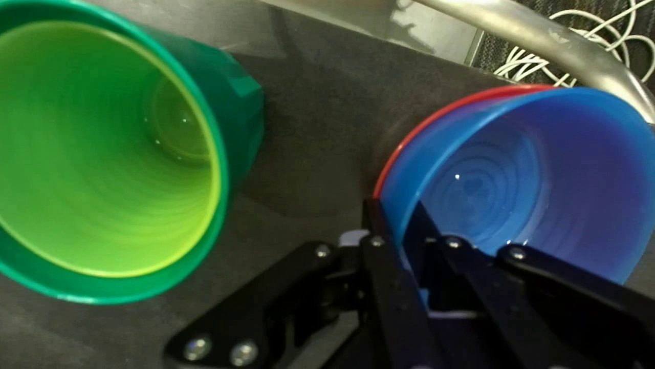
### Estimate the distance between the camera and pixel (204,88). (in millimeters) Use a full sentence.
Measured from the camera, pixel (204,88) is 97 millimeters away.

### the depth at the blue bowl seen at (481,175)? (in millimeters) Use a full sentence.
The blue bowl seen at (481,175) appears at a camera distance of 209 millimeters.

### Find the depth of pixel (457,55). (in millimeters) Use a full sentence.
In this image, the depth of pixel (457,55) is roughly 1028 millimeters.

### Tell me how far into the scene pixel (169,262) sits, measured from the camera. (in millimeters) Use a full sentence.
Along the camera's viewing axis, pixel (169,262) is 118 millimeters out.

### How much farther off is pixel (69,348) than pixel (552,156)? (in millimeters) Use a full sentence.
The distance from the camera to pixel (69,348) minus the distance to pixel (552,156) comes out to 73 millimeters.

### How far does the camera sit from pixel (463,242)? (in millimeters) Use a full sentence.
In camera coordinates, pixel (463,242) has a depth of 127 millimeters.

